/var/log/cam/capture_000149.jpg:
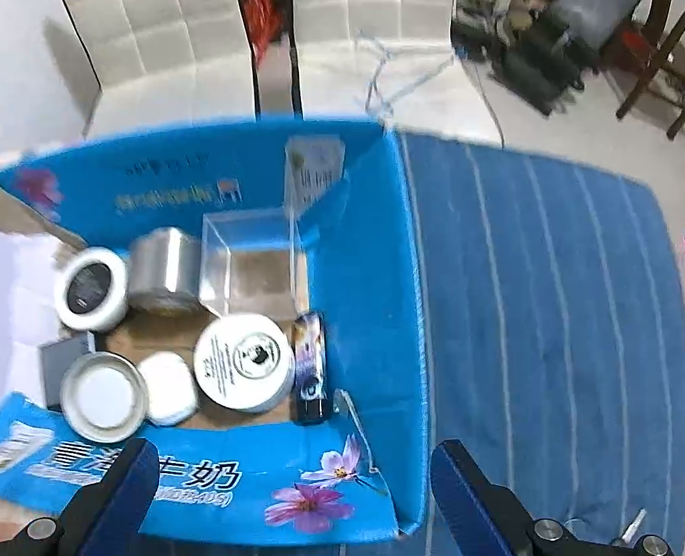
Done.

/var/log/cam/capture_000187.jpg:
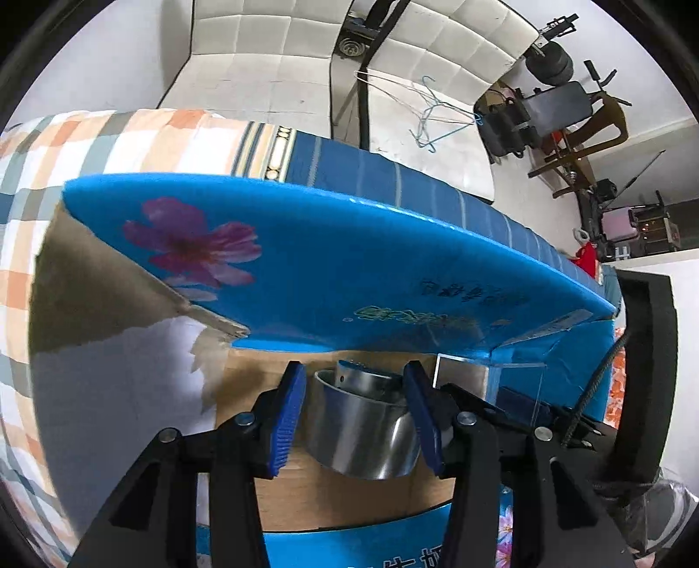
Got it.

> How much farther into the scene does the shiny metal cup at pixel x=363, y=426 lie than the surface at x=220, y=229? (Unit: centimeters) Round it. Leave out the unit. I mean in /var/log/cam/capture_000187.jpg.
5
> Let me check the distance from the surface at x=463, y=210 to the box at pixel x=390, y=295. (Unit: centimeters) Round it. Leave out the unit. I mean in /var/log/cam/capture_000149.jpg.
18
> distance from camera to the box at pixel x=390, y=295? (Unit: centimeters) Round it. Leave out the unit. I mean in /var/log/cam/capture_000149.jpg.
25
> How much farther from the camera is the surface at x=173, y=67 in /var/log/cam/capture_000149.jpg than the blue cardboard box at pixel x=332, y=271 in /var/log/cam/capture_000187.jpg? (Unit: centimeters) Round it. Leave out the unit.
73
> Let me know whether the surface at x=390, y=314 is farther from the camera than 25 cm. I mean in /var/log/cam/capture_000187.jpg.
No.
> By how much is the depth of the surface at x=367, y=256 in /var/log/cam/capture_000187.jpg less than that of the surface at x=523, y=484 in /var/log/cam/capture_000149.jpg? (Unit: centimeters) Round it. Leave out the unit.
22
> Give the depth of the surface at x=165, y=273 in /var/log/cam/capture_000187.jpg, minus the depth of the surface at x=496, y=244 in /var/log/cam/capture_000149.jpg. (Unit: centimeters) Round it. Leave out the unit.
-29
